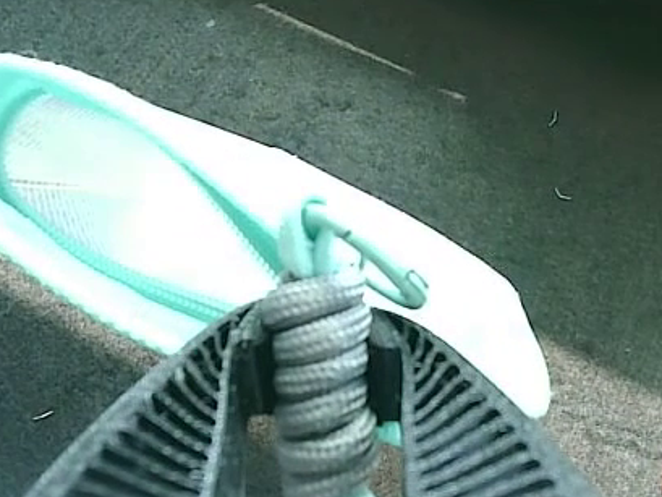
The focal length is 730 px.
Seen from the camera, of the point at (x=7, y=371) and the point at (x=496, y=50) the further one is the point at (x=496, y=50).
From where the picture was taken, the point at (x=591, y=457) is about 11.9in away.
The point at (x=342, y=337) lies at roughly 4.6in from the camera.
